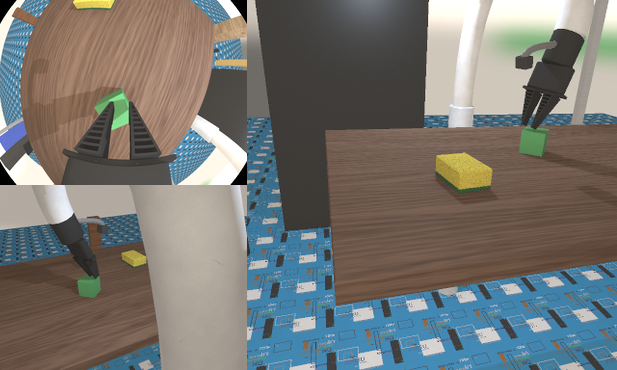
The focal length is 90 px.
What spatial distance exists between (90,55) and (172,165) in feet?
8.62

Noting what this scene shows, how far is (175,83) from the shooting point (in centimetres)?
18.7

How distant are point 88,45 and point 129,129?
0.22 meters

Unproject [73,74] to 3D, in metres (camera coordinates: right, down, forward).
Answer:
(-0.113, -0.040, 0.176)

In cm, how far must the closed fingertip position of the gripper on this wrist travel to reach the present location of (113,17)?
19.9

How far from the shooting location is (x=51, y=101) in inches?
7.30

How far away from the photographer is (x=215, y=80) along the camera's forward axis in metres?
0.72

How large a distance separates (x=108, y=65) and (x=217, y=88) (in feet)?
4.42

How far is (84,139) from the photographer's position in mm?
68

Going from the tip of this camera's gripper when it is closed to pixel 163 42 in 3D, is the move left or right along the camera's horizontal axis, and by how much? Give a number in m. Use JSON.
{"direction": "right", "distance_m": 0.096}

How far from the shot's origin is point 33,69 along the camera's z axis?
164 mm

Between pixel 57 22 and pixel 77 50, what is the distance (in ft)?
0.44

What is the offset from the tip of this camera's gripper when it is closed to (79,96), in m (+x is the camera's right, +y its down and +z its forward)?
(-0.099, -0.011, 0.055)

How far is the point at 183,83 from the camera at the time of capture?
0.618 feet

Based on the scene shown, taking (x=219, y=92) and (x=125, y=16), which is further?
(x=219, y=92)

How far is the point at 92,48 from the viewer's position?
0.546ft

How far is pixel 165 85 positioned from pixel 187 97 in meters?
0.08

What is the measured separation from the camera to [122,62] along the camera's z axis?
17.5 centimetres

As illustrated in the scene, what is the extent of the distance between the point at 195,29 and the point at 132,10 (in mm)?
205

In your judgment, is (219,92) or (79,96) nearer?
(79,96)

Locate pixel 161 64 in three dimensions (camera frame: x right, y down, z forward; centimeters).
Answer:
(8.6, -6.2, 17.8)

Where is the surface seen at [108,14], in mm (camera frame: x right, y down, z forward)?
(-36, -187, 149)

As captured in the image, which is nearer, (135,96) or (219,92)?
(135,96)

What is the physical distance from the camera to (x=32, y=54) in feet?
0.50
